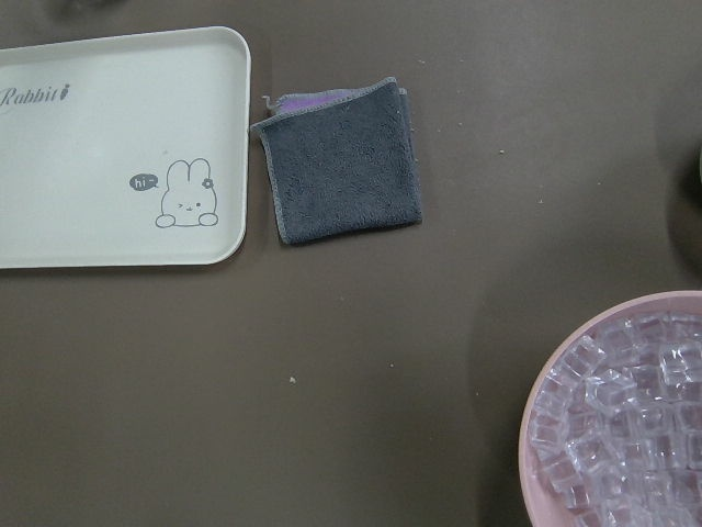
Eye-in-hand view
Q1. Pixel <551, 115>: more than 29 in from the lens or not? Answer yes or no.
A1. no

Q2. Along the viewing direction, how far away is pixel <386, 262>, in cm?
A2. 42.4 cm

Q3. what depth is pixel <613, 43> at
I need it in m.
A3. 0.418 m

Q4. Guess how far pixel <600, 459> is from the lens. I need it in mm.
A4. 332 mm

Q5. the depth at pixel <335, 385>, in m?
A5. 0.417 m

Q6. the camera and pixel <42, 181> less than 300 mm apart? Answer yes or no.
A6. no

